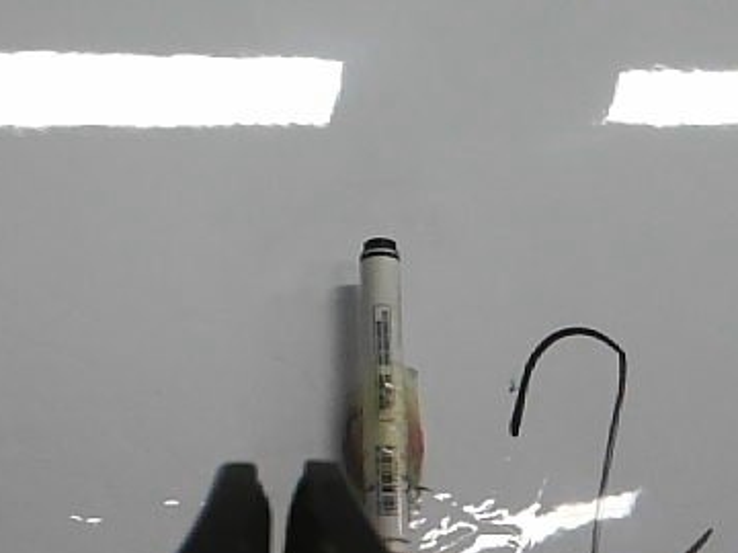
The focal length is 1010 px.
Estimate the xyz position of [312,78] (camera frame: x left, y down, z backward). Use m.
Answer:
(0.024, -0.083, -0.421)

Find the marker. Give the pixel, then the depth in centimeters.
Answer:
(380, 390), 35.5 centimeters

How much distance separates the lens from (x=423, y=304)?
0.406 m

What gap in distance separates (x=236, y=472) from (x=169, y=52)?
31.1 cm

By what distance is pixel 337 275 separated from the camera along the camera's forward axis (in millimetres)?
392

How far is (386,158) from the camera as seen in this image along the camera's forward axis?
0.426 m

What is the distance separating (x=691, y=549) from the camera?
0.421 meters

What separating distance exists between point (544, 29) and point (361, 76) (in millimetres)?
114

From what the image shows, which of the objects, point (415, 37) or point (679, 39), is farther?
point (679, 39)

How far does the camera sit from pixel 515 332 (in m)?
0.424

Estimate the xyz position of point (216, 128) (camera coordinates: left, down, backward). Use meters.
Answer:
(0.060, -0.058, -0.391)

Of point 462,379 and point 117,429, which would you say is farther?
point 462,379

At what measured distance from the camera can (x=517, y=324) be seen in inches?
16.76

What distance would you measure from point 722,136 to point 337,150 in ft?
0.736

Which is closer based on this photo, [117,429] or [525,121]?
[117,429]

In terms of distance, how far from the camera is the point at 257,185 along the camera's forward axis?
0.391 m

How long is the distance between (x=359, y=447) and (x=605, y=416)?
11.9cm

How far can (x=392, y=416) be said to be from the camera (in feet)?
1.151
